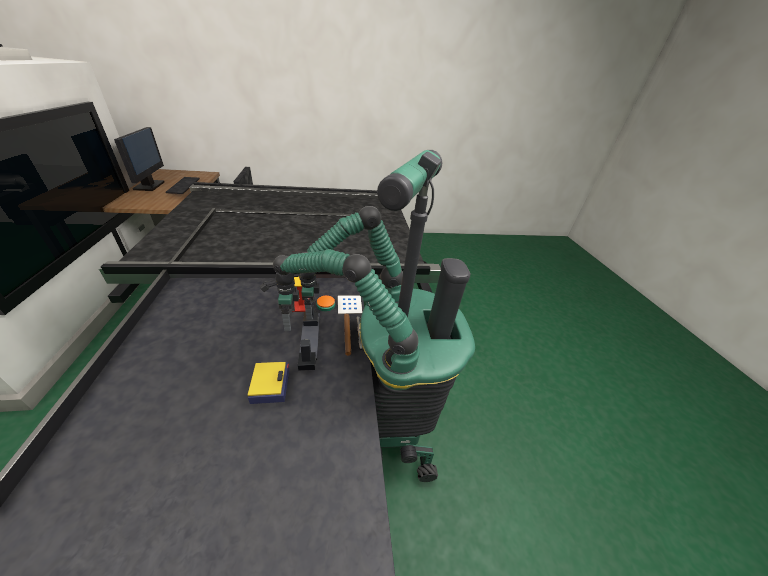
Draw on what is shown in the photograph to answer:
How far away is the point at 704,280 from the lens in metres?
3.046

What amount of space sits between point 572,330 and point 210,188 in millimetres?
3686

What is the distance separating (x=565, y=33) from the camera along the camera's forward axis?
322.8cm

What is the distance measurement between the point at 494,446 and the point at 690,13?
4778 mm

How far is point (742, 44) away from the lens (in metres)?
2.753

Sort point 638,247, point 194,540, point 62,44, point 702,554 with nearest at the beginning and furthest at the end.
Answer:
point 194,540 → point 702,554 → point 62,44 → point 638,247

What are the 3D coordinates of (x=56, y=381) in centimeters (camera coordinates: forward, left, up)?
(208.3, 226.2, -64.6)

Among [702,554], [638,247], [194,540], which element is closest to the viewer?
[194,540]

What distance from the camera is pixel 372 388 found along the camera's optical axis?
4.158 ft

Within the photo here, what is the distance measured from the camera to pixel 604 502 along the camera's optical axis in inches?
70.58

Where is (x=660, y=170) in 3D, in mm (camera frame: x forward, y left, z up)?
(3453, -3166, 1345)

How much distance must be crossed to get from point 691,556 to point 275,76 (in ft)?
15.832

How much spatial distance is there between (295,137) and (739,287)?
4.700 m

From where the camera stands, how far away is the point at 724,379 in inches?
105.12

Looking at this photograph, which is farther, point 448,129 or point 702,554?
point 448,129

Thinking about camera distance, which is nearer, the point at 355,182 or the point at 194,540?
the point at 194,540

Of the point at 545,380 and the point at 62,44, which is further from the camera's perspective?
the point at 62,44

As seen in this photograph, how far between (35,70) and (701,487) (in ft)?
16.689

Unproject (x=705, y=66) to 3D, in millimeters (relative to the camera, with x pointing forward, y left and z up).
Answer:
(3029, -3229, 2225)

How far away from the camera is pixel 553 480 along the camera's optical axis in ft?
6.120

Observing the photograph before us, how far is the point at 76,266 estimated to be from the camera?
7.529 ft

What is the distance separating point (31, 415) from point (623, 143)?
626.6cm

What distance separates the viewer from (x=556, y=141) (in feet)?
12.829
